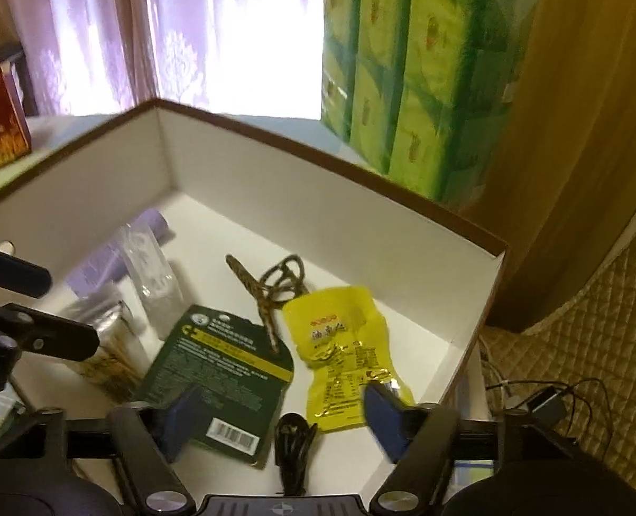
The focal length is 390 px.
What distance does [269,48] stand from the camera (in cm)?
123.6

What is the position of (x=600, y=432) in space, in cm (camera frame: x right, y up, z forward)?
(48.4, -27.3, 48.7)

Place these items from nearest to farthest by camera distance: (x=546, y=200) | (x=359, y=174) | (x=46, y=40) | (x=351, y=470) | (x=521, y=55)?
(x=351, y=470)
(x=359, y=174)
(x=521, y=55)
(x=546, y=200)
(x=46, y=40)

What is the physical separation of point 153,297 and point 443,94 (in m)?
0.299

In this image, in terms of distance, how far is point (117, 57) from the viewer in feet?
3.917

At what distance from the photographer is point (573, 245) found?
668 mm

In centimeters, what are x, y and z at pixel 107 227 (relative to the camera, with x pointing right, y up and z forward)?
(-21.0, 3.4, 35.7)

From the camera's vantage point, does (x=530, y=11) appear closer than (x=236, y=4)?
Yes

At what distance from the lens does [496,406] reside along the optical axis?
55.7 centimetres

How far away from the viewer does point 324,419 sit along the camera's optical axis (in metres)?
0.250

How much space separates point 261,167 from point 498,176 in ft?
1.440

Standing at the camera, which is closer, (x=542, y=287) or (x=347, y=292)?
(x=347, y=292)

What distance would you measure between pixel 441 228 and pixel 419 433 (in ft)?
0.617

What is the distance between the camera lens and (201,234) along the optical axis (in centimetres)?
37.4

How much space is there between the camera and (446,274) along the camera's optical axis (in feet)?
0.875

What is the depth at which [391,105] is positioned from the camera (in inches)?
15.80

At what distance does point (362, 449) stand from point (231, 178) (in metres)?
0.252
